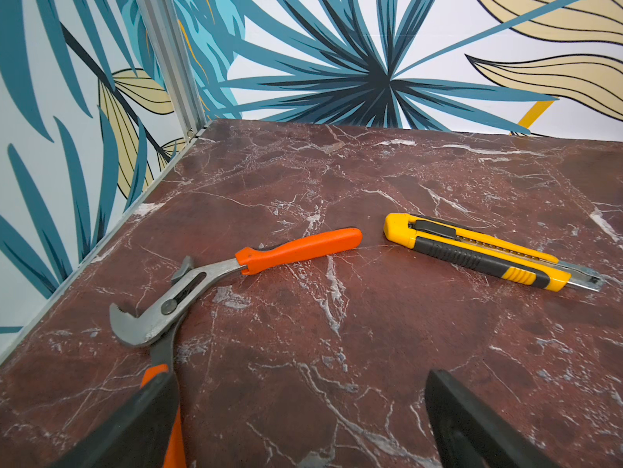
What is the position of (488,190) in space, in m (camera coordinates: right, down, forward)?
(0.191, -0.044, 0.294)

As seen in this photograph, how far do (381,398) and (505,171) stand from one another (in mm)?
292

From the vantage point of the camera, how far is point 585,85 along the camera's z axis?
1.156 ft

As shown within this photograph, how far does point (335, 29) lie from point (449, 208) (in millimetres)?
263

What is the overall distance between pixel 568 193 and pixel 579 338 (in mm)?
173

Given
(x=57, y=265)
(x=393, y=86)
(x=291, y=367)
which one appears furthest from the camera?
(x=393, y=86)

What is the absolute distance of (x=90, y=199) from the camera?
11.54 inches

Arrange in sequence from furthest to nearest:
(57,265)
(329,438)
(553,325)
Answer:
(57,265) > (553,325) > (329,438)

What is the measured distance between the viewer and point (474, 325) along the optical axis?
0.638 ft

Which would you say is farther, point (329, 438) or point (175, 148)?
point (175, 148)

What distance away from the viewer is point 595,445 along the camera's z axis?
15.1 centimetres

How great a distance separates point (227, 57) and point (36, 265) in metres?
0.34

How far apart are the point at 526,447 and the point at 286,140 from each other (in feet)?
1.18

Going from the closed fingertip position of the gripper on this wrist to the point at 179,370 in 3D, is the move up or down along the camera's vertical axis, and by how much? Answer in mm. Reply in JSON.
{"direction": "down", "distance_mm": 35}

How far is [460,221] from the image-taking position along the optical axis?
26.4 cm

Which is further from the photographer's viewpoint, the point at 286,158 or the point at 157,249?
the point at 286,158

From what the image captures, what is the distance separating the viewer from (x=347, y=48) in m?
0.36

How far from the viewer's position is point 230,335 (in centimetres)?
18.8

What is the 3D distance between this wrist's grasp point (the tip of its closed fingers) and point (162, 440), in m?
0.05

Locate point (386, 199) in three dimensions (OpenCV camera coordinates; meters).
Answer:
(0.079, -0.035, 0.285)

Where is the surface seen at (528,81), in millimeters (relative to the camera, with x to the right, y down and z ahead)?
(284, -188, 357)

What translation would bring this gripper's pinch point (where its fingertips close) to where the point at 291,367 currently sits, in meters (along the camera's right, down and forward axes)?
(-0.010, 0.033, 0.079)

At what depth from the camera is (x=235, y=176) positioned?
0.31 meters

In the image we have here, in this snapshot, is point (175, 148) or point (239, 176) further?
point (175, 148)

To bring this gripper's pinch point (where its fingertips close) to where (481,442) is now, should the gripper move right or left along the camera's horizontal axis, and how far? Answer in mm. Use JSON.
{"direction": "right", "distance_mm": 48}

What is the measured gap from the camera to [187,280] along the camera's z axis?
200mm

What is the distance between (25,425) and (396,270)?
26.8 centimetres
